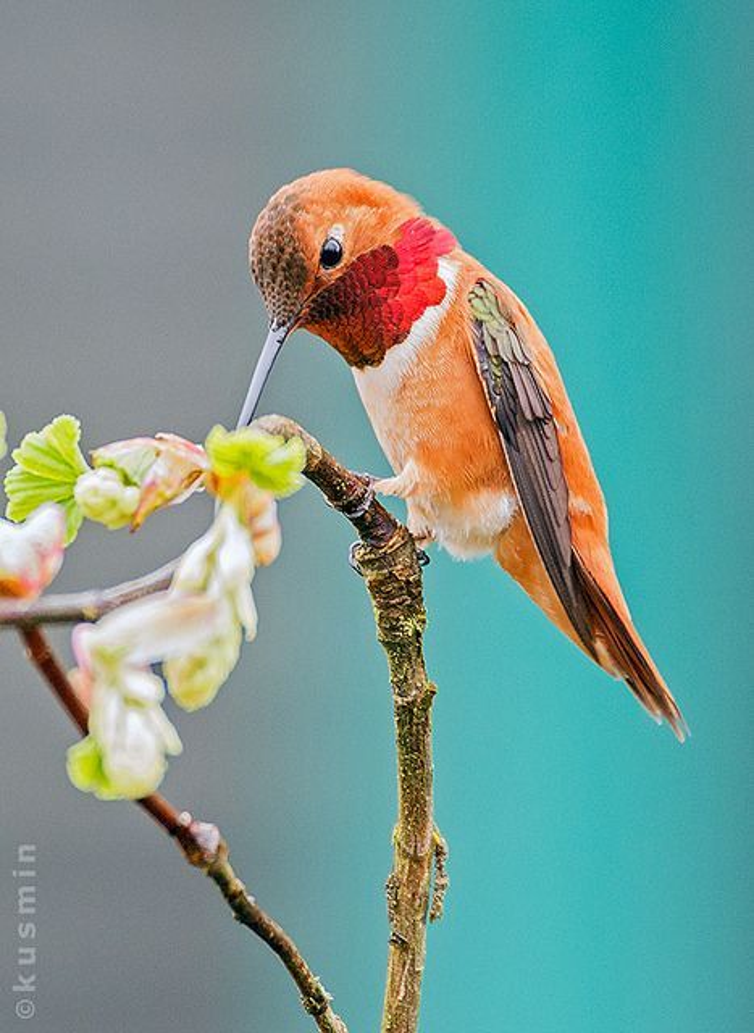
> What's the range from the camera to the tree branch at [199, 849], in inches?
~9.2 in
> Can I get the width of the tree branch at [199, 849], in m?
~0.005 m
